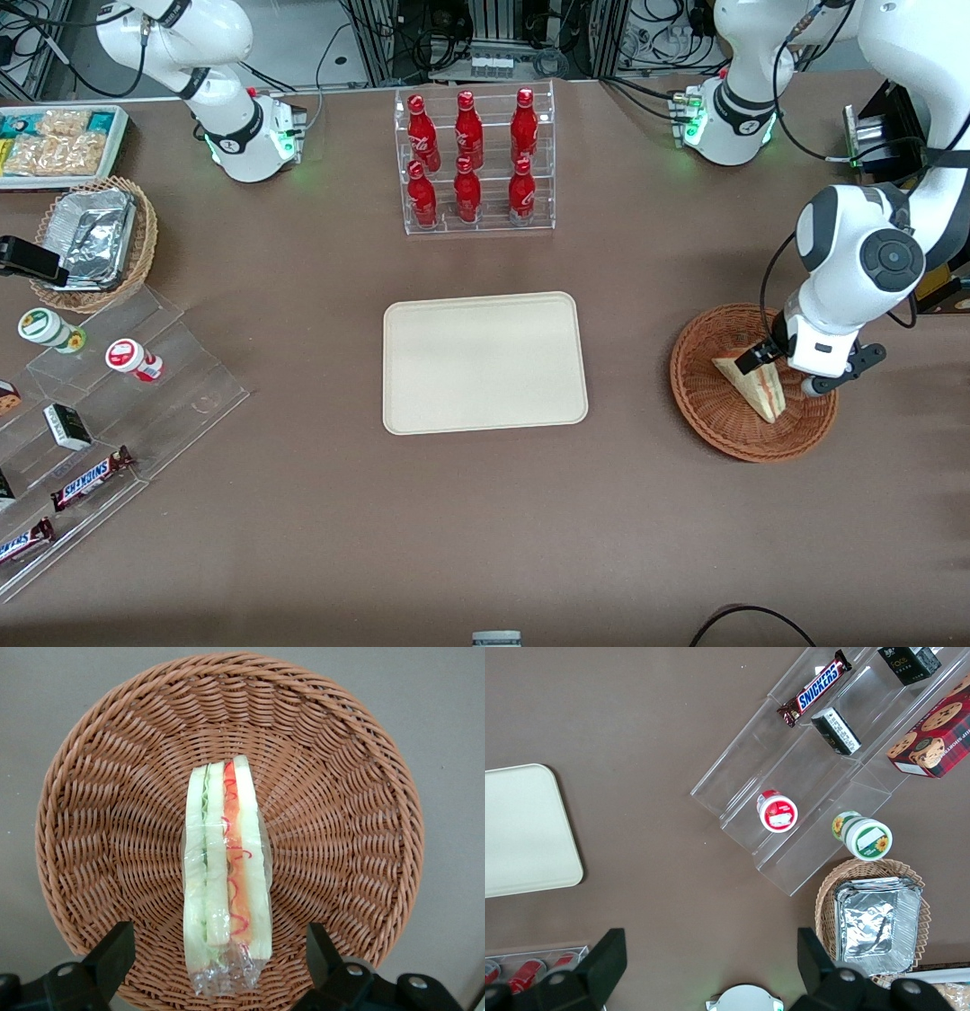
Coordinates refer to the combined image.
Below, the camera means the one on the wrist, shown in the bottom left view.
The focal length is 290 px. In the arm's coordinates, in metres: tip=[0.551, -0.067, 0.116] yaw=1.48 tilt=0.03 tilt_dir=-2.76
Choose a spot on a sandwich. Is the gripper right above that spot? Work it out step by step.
Sandwich: pixel (226, 881)
Spot straight below the gripper: (222, 927)
Error right in the picture ~ 0.002 m
Error up in the picture ~ 0.023 m
Picture right, in the arm's axes = (cos(yaw), sin(yaw)) = (cos(1.48), sin(1.48)) = (0.091, 0.996)
Picture up, in the arm's axes = (-sin(yaw), cos(yaw)) = (-0.996, 0.091)
Move = error right * picture right + error up * picture up = 0.002 * (0.091, 0.996) + 0.023 * (-0.996, 0.091) = (-0.023, 0.004) m
Goal = tip + move = (0.551, -0.067) + (-0.023, 0.004) = (0.528, -0.063) m
Distance to move = sqrt((-0.023)**2 + 0.004**2) = 0.023 m
Lined up (within 0.02 m)? 0.023 >= 0.02, so no
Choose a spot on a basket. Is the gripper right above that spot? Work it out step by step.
Basket: pixel (341, 798)
Spot straight below the gripper: (222, 927)
Error right in the picture ~ 0.097 m
Error up in the picture ~ 0.068 m
Picture right, in the arm's axes = (cos(yaw), sin(yaw)) = (cos(1.48), sin(1.48)) = (0.091, 0.996)
Picture up, in the arm's axes = (-sin(yaw), cos(yaw)) = (-0.996, 0.091)
Move = error right * picture right + error up * picture up = 0.097 * (0.091, 0.996) + 0.068 * (-0.996, 0.091) = (-0.059, 0.103) m
Goal = tip + move = (0.551, -0.067) + (-0.059, 0.103) = (0.492, 0.036) m
Distance to move = sqrt((-0.059)**2 + 0.103**2) = 0.119 m
Lined up (within 0.02 m)? 0.119 >= 0.02, so no
